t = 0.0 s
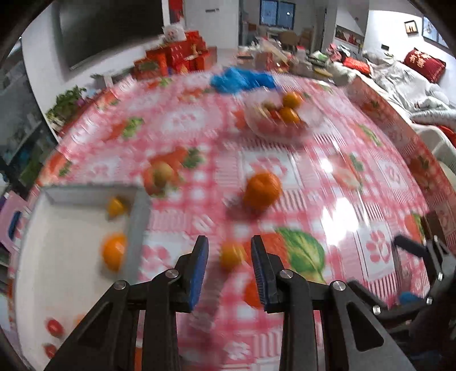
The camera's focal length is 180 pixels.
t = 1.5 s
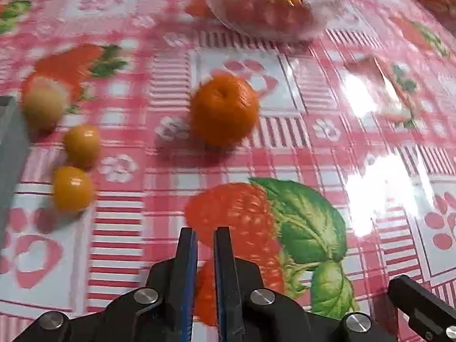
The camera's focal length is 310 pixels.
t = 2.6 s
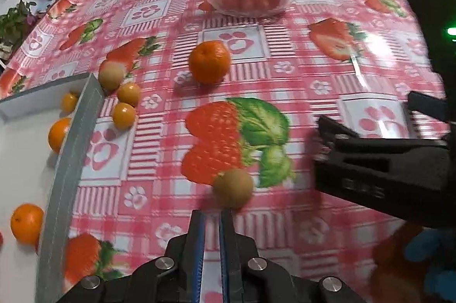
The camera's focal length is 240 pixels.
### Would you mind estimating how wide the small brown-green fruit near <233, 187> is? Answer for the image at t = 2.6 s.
2.6 cm

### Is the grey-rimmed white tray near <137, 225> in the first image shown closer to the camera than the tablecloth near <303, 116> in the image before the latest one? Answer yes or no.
yes

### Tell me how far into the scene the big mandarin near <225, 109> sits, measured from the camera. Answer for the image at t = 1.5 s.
15.8 cm

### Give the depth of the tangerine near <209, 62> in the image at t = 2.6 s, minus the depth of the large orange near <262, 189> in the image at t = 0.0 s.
3.1 cm

